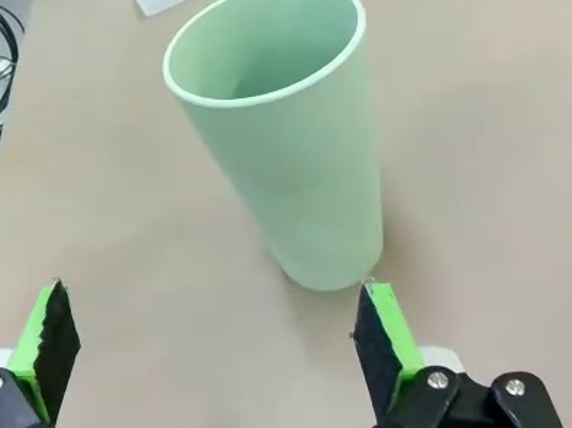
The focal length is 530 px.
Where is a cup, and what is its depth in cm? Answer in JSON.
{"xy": [290, 140], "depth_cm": 19.8}
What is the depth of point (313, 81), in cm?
18.0
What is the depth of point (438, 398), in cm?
8.3
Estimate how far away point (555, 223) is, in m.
0.266
